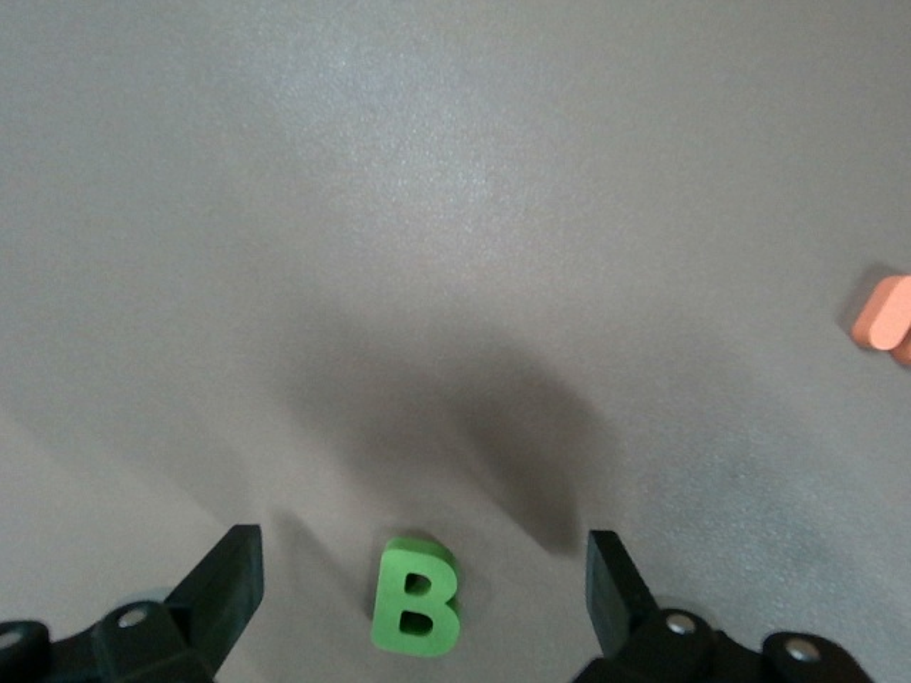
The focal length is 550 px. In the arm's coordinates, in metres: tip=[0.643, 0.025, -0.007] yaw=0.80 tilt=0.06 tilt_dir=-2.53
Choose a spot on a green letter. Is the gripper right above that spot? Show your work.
Green letter: pixel (416, 619)
Spot straight below the gripper: (425, 556)
Gap right in the image ≈ -0.002 m
Gap up in the image ≈ -0.018 m
Image right, in the arm's axes = (cos(yaw), sin(yaw)) = (cos(0.80), sin(0.80)) = (0.697, 0.717)
Image up, in the arm's axes = (-sin(yaw), cos(yaw)) = (-0.717, 0.697)
Move = gap right · image right + gap up · image up = -0.002 · (0.697, 0.717) + (-0.018) · (-0.717, 0.697) = (0.012, -0.014) m
New position = tip + move = (0.643, 0.025) + (0.012, -0.014) = (0.655, 0.011) m
Length of the move = √(0.012² + (-0.014)²) = 0.018 m
Lined up (within 0.02 m)? 0.018 < 0.02, so yes
